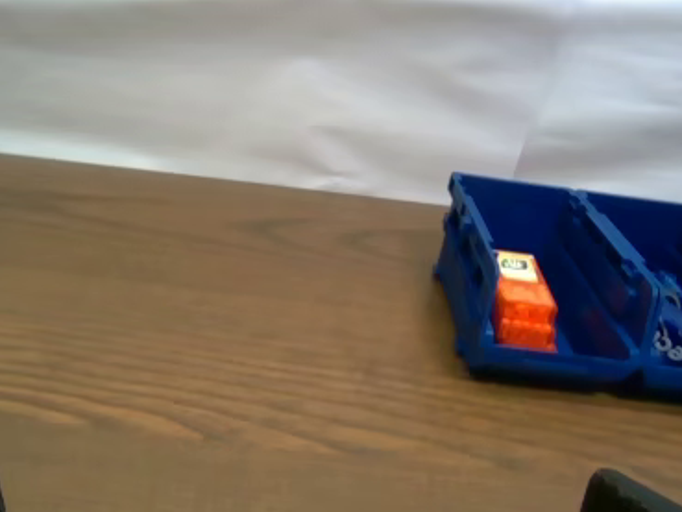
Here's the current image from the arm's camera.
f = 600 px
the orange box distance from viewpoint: 39.4 centimeters.
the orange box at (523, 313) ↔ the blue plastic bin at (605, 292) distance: 5.8 centimeters.
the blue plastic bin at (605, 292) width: 16.0 centimeters.
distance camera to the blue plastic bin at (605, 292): 39.8 centimeters.
